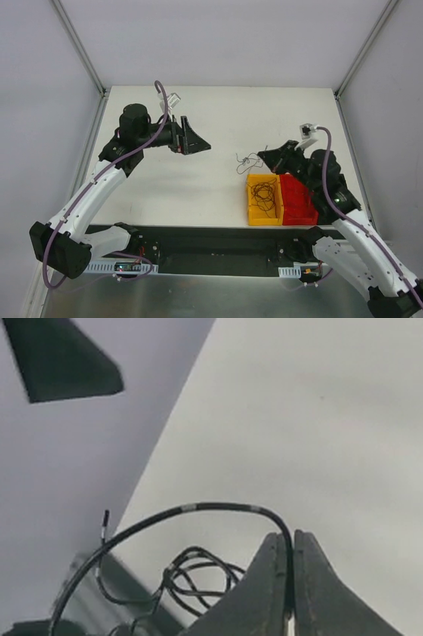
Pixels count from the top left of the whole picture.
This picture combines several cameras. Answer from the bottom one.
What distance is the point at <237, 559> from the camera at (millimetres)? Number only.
573

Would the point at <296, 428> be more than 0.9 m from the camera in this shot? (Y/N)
N.

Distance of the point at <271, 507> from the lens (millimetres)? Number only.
559

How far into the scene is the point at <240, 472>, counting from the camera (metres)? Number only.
0.621

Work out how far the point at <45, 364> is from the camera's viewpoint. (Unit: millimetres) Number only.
302

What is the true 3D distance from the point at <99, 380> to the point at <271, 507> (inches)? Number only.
11.9

